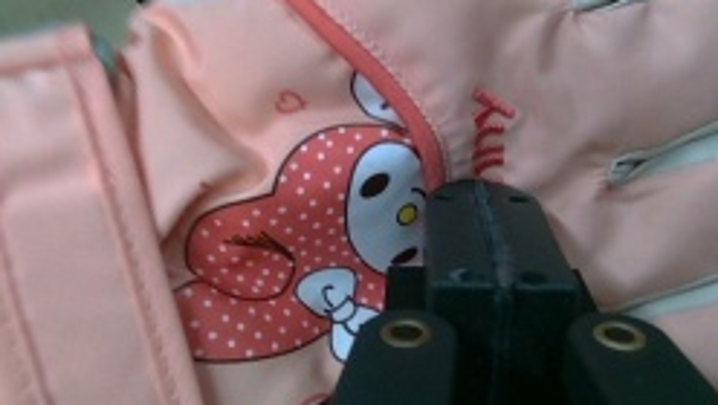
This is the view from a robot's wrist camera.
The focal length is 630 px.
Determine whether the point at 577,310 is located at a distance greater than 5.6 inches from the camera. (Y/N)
N
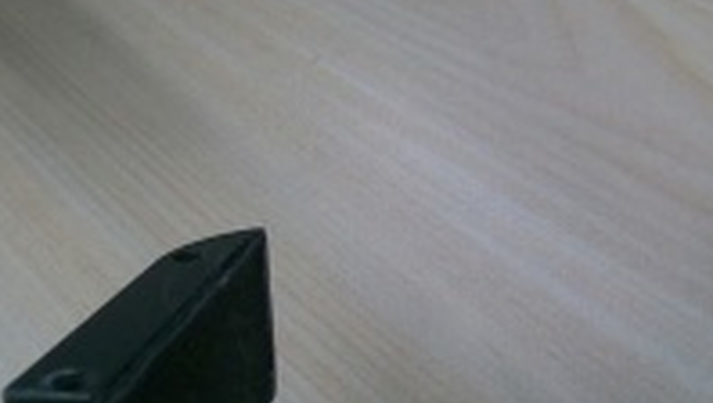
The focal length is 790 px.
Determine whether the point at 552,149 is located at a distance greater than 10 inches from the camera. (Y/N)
N
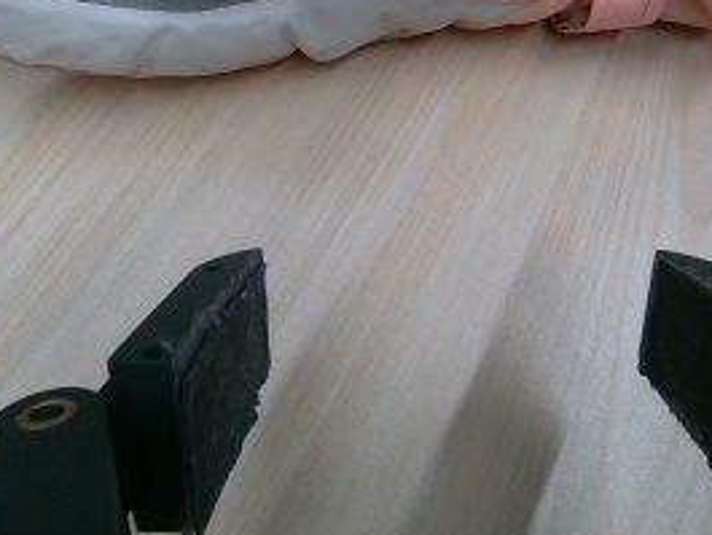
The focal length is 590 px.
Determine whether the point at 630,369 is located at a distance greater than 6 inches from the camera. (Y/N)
N
